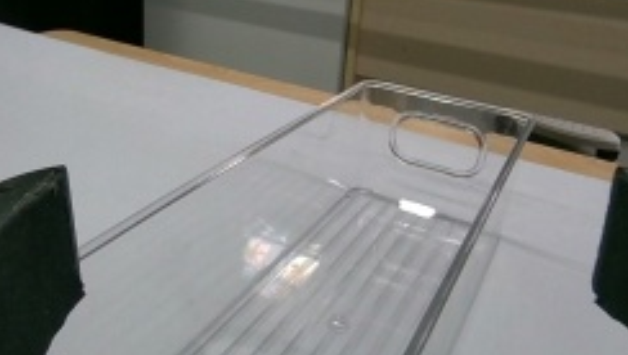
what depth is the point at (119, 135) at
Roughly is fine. 41 cm
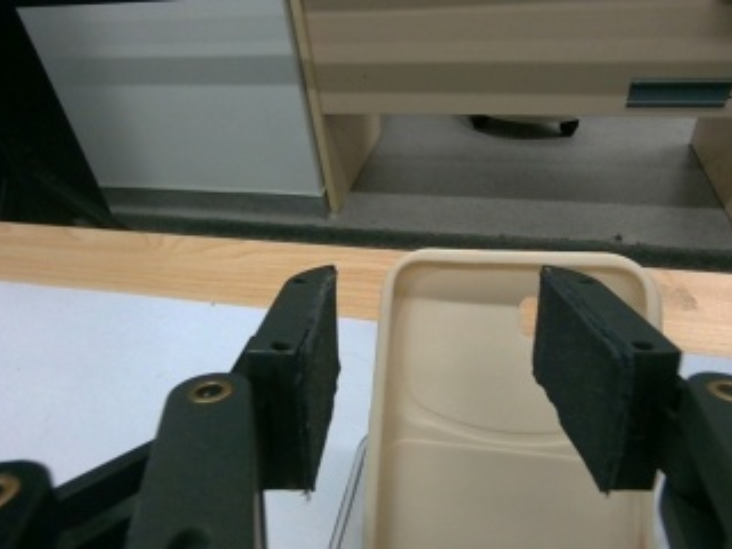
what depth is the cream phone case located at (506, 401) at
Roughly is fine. 15 cm
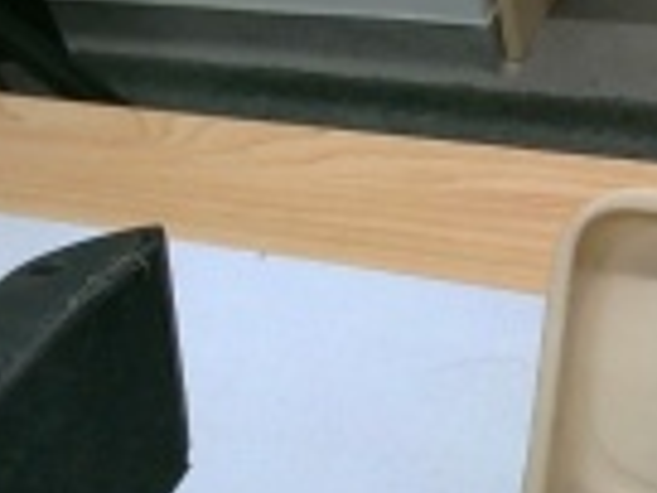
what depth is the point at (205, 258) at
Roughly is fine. 38 cm
